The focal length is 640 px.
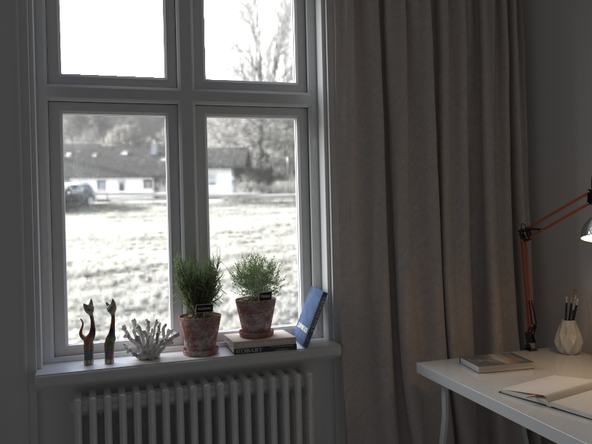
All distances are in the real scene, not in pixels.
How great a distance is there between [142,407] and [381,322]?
91 cm

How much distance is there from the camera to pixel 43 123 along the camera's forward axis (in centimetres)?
228

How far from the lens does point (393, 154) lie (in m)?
2.46

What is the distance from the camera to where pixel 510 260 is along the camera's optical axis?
2.63 m

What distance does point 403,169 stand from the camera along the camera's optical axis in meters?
2.45

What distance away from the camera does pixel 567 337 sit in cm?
238

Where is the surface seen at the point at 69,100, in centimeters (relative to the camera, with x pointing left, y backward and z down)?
(81, -231, -44)

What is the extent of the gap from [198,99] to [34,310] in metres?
0.95

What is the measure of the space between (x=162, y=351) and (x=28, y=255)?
1.86 ft

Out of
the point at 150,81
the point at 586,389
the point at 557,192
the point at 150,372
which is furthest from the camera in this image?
the point at 557,192

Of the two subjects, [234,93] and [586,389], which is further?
[234,93]

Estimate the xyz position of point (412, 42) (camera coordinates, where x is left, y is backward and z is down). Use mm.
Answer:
(-459, -2522, -709)

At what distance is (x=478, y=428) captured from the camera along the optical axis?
265 centimetres

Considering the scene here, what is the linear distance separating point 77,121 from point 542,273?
194 cm

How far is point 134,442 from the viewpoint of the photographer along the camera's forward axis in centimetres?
225

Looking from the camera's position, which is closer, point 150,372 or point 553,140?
point 150,372

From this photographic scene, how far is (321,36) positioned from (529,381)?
147 centimetres

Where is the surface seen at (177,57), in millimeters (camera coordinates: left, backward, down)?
(444, -2423, -617)

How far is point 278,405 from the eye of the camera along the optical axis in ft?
8.00

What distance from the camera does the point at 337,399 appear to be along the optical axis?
2.54 metres

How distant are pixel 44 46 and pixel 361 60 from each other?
116 centimetres

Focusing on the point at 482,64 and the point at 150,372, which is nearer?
the point at 150,372

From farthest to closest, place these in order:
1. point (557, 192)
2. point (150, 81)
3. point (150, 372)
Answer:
point (557, 192)
point (150, 81)
point (150, 372)
